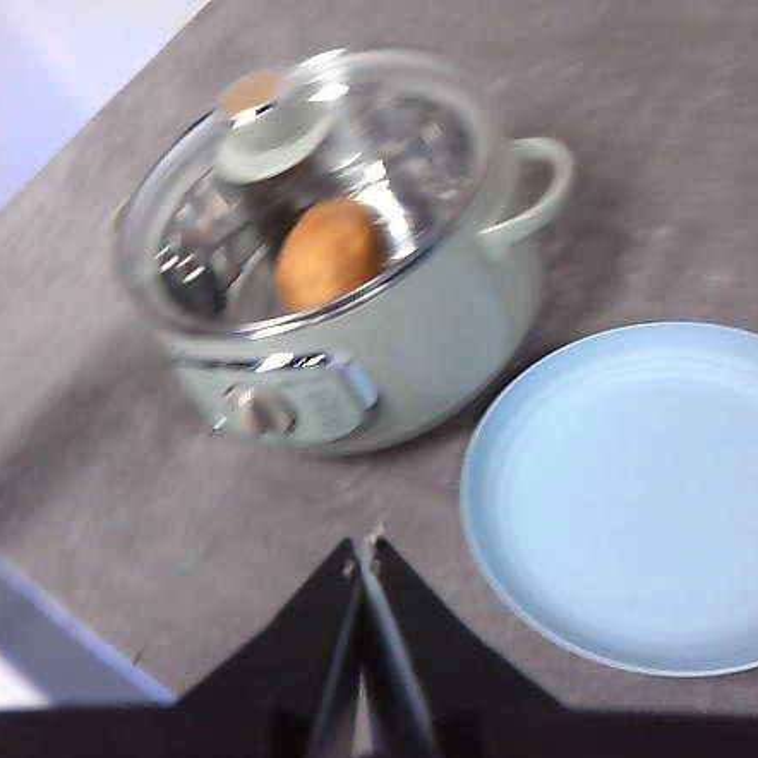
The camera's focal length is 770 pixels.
In the camera image, which way does the gripper travel when it goes straight from the knob at pixel (256,410) over to the lid at pixel (390,129): left or right? right
If I want a cropped picture showing the lid at pixel (390,129) without the knob at pixel (256,410), should I cut from the left or right side? left
Suppose the left side of the image were blacked out. Would the plate at pixel (679,487) be hidden? no
If a pan meant to centre the plate at pixel (679,487) went the right way but far too far, which edge of the view would the plate at pixel (679,487) drift toward, left or right? left
